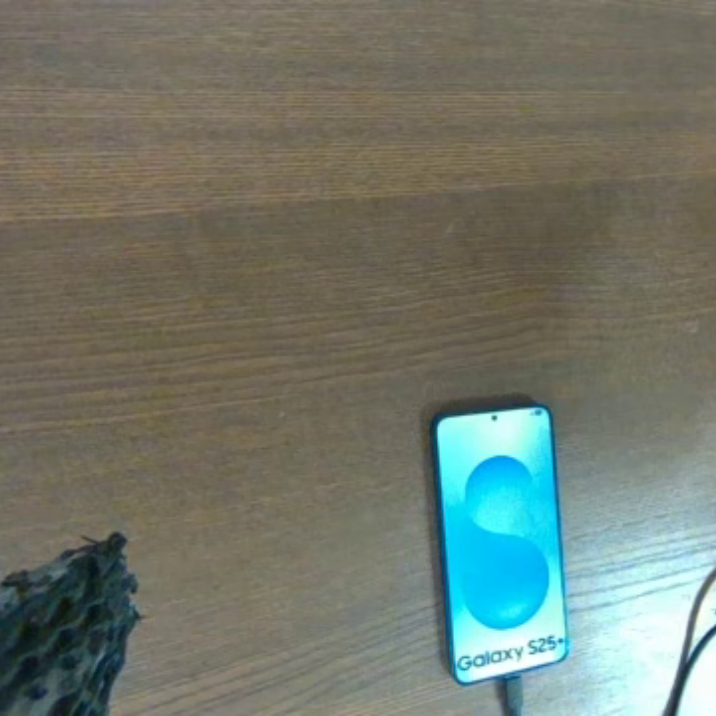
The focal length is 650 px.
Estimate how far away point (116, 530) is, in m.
0.322
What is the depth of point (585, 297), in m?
0.411
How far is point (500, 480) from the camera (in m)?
0.379
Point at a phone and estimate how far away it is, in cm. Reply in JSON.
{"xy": [492, 446], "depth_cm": 37.8}
